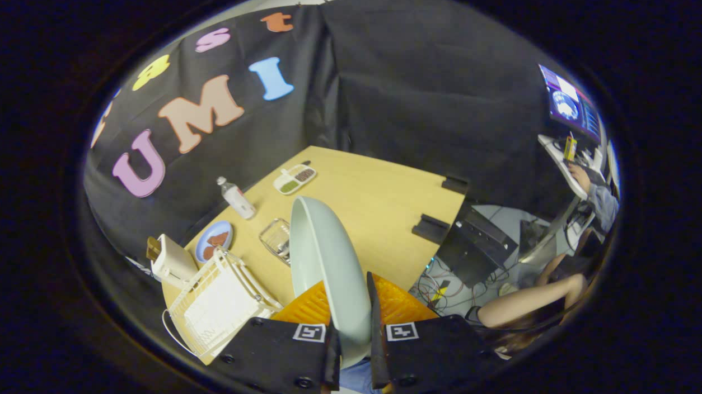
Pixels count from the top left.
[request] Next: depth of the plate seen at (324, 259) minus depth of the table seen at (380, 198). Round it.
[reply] Roughly -17 inches.
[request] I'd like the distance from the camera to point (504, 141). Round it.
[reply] It's roughly 26 inches from the lens.
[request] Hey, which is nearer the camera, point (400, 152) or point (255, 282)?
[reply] Point (255, 282) is in front.
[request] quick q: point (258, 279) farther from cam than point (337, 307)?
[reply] yes
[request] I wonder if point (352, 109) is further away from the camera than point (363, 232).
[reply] yes
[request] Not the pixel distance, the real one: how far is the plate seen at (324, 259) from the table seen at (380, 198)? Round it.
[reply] It comes to 17 inches.
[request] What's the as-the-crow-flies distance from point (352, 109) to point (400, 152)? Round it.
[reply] They're about 18 inches apart.
